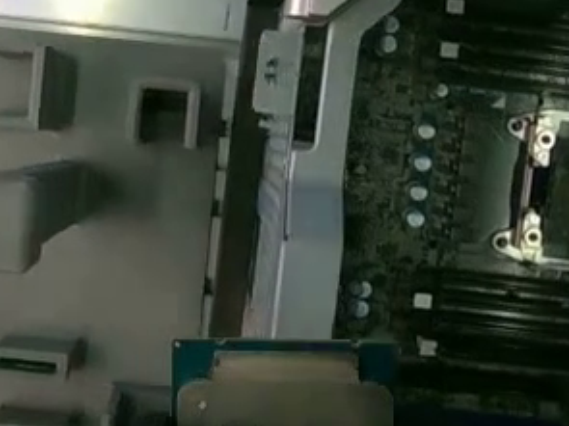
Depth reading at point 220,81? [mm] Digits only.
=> 368
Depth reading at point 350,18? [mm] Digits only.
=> 224
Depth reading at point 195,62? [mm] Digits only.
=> 367
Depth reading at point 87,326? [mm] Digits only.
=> 375
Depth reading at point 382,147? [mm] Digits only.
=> 367
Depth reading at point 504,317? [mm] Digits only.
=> 380
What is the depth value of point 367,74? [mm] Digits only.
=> 363
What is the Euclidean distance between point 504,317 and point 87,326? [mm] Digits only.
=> 202
